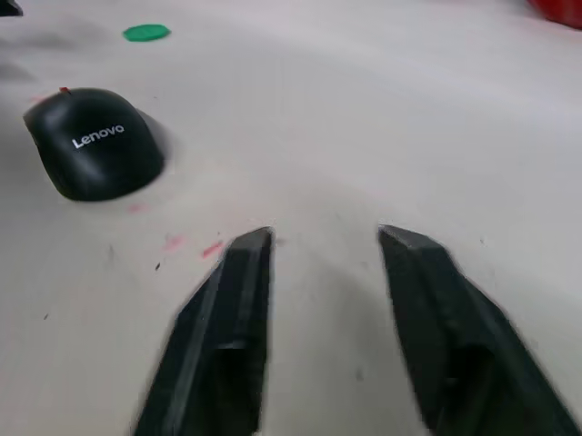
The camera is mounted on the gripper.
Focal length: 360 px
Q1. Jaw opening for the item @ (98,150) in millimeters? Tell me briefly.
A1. For the item @ (98,150), the width is 62 mm.

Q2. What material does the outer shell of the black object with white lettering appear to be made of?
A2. Plastic

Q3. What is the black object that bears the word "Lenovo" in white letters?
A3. It is a computer mouse.

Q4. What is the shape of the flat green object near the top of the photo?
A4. Round and flat

